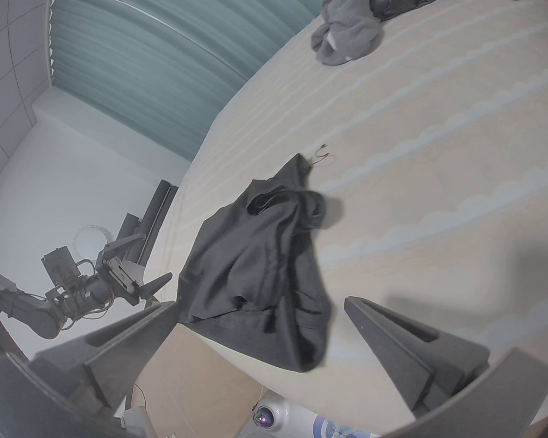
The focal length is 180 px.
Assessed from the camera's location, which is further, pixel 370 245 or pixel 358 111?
pixel 358 111

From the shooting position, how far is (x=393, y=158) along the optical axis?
0.146 m

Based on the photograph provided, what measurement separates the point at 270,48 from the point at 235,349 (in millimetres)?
1747

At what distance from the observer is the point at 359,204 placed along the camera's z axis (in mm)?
157

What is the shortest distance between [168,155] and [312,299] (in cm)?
284.6

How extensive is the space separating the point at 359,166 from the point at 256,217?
13.0cm

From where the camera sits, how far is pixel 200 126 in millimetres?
1907

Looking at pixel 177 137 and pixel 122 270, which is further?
pixel 177 137

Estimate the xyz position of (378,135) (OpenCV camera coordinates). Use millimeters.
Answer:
(109, -84, 166)

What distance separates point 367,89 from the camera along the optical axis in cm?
19.8

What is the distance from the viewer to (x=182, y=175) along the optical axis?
2.429 m

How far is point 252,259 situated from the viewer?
0.184 meters

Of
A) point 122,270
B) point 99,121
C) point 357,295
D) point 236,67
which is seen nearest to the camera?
point 357,295

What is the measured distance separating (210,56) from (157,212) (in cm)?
194.3

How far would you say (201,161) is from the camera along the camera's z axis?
85.5cm

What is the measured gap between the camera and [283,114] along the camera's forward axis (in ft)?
1.169

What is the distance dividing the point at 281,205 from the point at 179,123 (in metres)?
2.319

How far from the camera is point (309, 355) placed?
4.73 inches

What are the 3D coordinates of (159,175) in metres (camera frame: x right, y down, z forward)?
(-1.579, -0.602, 2.194)

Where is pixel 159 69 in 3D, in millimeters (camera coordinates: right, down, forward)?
(-1087, -1463, 1239)

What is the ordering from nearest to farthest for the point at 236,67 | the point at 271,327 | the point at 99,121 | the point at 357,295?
1. the point at 357,295
2. the point at 271,327
3. the point at 236,67
4. the point at 99,121

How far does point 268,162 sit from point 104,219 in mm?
2739
